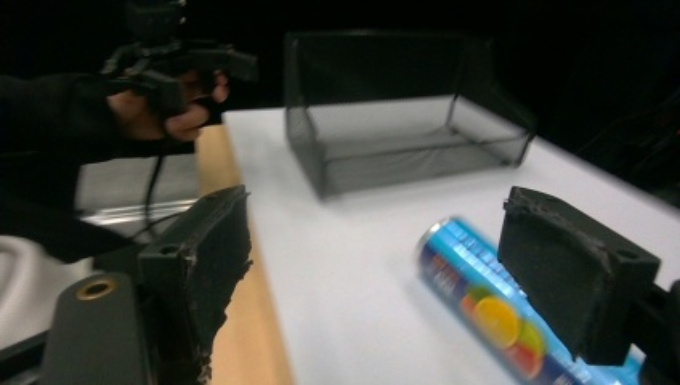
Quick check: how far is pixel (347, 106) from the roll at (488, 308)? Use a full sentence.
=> A straight line from pixel (347, 106) to the roll at (488, 308) would be 0.374 m long.
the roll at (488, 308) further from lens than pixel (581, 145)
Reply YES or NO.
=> NO.
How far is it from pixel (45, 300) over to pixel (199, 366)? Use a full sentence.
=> Pixel (45, 300) and pixel (199, 366) are 0.280 m apart.
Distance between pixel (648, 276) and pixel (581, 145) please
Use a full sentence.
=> The vector from pixel (648, 276) to pixel (581, 145) has a length of 2.012 m.
